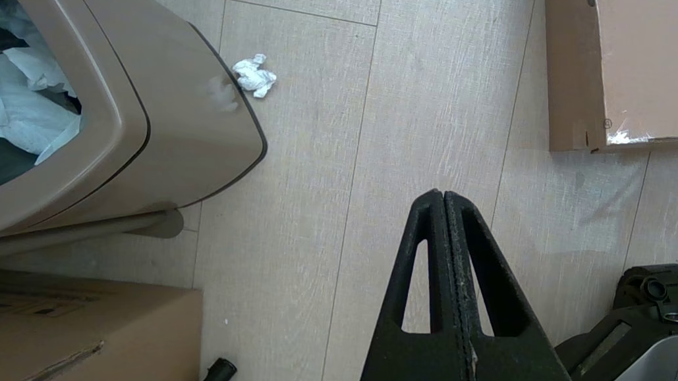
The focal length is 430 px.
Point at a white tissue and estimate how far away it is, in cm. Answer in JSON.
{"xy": [257, 79], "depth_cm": 56.1}
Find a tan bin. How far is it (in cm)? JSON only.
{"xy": [169, 141], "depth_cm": 37.7}
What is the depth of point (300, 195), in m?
0.597
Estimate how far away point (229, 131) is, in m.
0.485
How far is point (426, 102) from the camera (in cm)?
56.1
